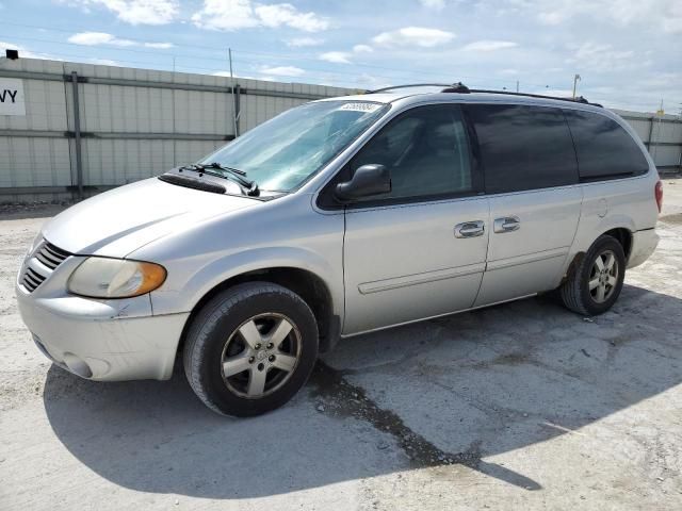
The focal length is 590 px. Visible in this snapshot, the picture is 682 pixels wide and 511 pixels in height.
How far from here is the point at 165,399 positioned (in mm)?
3395

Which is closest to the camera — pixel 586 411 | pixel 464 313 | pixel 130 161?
pixel 586 411

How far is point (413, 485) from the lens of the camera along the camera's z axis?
8.73 ft

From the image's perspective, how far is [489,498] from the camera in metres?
2.59

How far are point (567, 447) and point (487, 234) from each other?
4.79 ft

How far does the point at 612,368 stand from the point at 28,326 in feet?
12.0

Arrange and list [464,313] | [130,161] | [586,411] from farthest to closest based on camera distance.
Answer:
[130,161], [464,313], [586,411]

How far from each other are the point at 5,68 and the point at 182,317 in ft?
30.3

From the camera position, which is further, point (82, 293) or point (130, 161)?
point (130, 161)

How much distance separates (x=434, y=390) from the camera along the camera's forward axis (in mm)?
3609

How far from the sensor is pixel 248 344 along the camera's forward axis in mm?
3088

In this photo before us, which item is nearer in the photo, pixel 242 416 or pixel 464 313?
pixel 242 416

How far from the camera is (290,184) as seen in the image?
3334 mm

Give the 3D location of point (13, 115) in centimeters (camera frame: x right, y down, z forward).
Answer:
(-563, -241, 1007)

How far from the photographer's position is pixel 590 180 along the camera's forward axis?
4.66 metres

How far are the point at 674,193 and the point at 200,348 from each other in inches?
663

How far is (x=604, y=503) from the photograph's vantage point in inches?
102

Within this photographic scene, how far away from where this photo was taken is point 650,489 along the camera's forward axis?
2688 mm

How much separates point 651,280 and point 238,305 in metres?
5.12

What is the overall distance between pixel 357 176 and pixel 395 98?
87cm

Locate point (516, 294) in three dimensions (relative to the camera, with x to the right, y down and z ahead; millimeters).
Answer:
(1322, 293, 4422)

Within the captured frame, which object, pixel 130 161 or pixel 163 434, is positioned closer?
pixel 163 434

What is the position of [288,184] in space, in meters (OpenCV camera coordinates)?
(-0.30, -0.40, 3.34)
